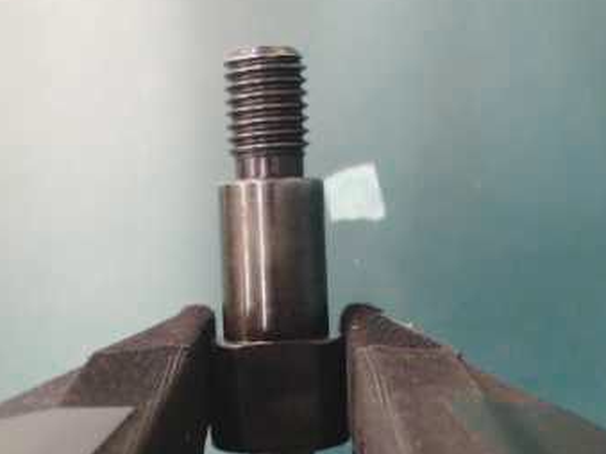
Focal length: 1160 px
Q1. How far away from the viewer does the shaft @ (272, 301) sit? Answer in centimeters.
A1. I'd estimate 15.6 centimeters.

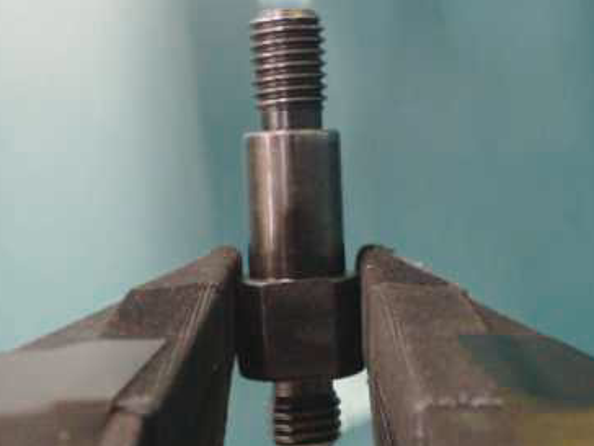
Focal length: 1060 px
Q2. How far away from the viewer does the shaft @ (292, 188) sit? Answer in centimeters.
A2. I'd estimate 15.5 centimeters.

